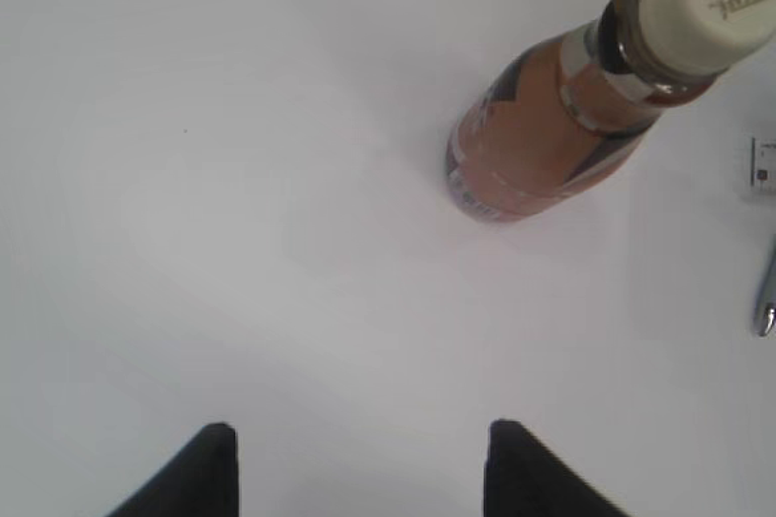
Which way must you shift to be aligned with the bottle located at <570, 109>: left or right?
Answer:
Right
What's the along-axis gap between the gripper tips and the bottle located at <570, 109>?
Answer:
11.3 cm
